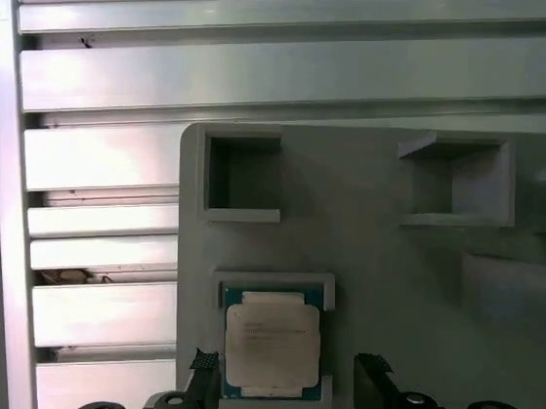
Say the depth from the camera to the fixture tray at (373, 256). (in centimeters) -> around 19.1 cm
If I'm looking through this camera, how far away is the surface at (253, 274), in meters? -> around 0.177 m
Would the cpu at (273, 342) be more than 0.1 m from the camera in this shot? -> yes
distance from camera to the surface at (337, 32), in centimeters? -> around 20.0 cm
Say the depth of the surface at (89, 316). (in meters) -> around 0.192 m
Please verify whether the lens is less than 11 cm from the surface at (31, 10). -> no
